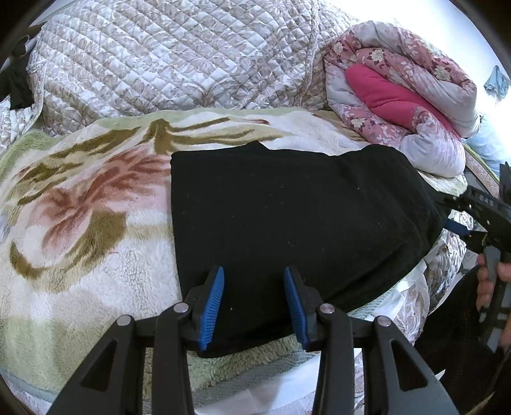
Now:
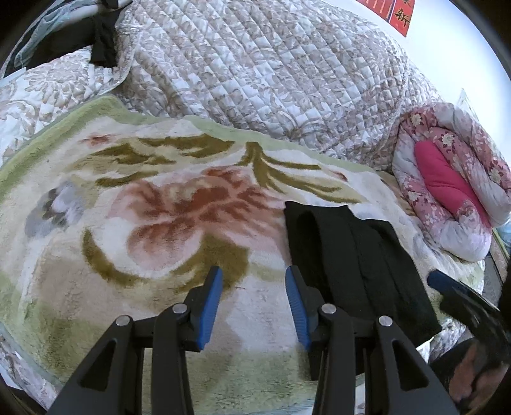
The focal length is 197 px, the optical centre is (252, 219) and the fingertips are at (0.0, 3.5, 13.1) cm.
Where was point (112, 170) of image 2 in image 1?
[30, 189]
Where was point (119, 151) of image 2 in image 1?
[35, 172]
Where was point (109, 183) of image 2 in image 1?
[26, 200]
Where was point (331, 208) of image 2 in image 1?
[232, 148]
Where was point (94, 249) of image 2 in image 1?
[17, 256]
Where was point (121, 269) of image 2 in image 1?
[35, 265]
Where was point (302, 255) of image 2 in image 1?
[186, 200]
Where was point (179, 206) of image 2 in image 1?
[80, 198]
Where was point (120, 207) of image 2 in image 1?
[35, 216]
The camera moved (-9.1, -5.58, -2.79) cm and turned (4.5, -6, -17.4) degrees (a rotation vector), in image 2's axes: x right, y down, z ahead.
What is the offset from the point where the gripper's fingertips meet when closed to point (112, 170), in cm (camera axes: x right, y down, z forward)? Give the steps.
Same point in image 1: (30, 189)
Lens distortion: too large to triangulate
Depth by eye: about 19.6 cm
Right of the camera: about -17.7 cm
Down from the camera: about -6.2 cm
Offset = (right, down, depth) - fingertips = (-17.7, -6.2, 19.6) - (0.0, 3.5, 13.1) = (-17.7, -9.7, 6.5) cm
Between the fingers? no
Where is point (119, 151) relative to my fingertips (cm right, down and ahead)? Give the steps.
Same point in image 1: (35, 172)
Lens distortion: too large to triangulate
Depth by eye: about 21.6 cm
Right of the camera: about -18.6 cm
Down from the camera: about -9.6 cm
Offset = (right, down, depth) - fingertips = (-18.6, -9.6, 21.6) - (0.0, 3.5, 13.1) = (-18.6, -13.1, 8.5) cm
Between the fingers? no
